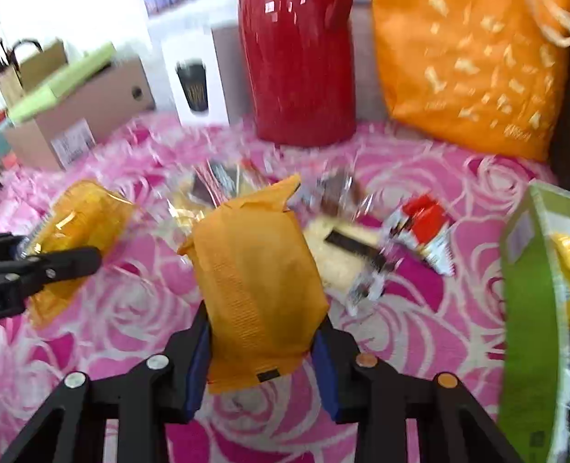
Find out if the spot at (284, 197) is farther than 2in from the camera Yes.
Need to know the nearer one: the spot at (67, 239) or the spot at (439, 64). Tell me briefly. Going with the spot at (67, 239).
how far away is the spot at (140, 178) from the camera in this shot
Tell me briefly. Roughly 12.1in.
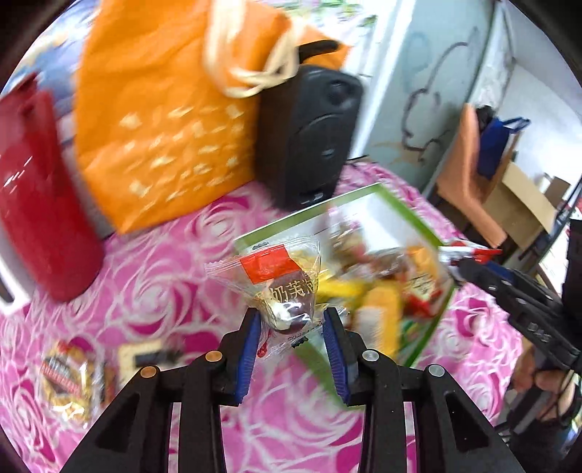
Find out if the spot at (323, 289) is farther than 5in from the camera Yes.
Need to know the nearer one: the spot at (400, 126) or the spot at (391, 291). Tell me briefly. Going with the spot at (391, 291).
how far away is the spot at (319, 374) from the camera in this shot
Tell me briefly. Roughly 8.4in.
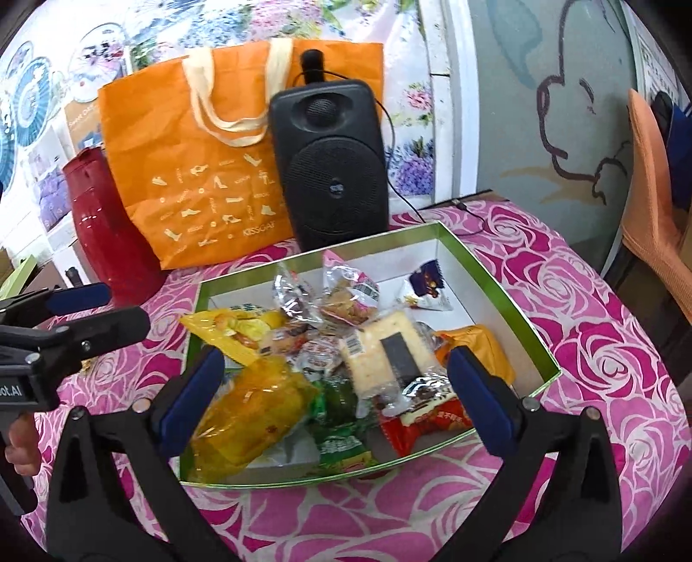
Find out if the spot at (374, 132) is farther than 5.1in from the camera Yes.
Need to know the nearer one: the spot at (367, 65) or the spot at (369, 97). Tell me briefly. Going with the spot at (369, 97).
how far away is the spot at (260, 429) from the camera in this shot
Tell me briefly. Roughly 5.5in.
